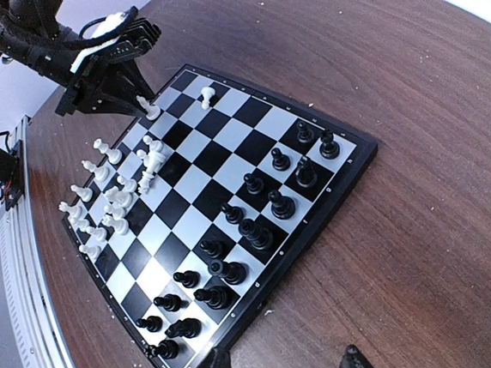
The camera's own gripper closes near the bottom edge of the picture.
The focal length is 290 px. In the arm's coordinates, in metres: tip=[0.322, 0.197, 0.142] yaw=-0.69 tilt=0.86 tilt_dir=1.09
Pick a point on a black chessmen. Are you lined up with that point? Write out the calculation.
Black chessmen: pixel (257, 232)
Spot straight below the gripper: (324, 340)
Gap right in the image: about -0.039 m
Gap up in the image: about 0.078 m
Image right, in the arm's axes = (cos(yaw), sin(yaw)) = (cos(-0.69), sin(-0.69)) = (0.771, -0.637)
Image up, in the arm's axes = (-sin(yaw), cos(yaw)) = (0.637, 0.771)
Move = gap right * image right + gap up * image up = -0.039 * (0.771, -0.637) + 0.078 * (0.637, 0.771) = (0.020, 0.085) m
New position = tip + move = (0.322, 0.197) + (0.020, 0.085) = (0.342, 0.282) m
Length of the move = sqrt(0.020^2 + 0.085^2) = 0.087 m
Lined up (within 0.02 m)? 0.087 >= 0.02, so no
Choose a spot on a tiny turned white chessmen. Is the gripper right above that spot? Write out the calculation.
Tiny turned white chessmen: pixel (122, 199)
Spot straight below the gripper: (324, 340)
Gap right in the image: about -0.199 m
Gap up in the image: about 0.133 m
Image right, in the arm's axes = (cos(yaw), sin(yaw)) = (cos(-0.69), sin(-0.69)) = (0.771, -0.637)
Image up, in the arm's axes = (-sin(yaw), cos(yaw)) = (0.637, 0.771)
Move = gap right * image right + gap up * image up = -0.199 * (0.771, -0.637) + 0.133 * (0.637, 0.771) = (-0.069, 0.229) m
New position = tip + move = (0.322, 0.197) + (-0.069, 0.229) = (0.253, 0.426) m
Length of the move = sqrt((-0.069)^2 + 0.229^2) = 0.239 m
Lined up (within 0.02 m)? 0.239 >= 0.02, so no
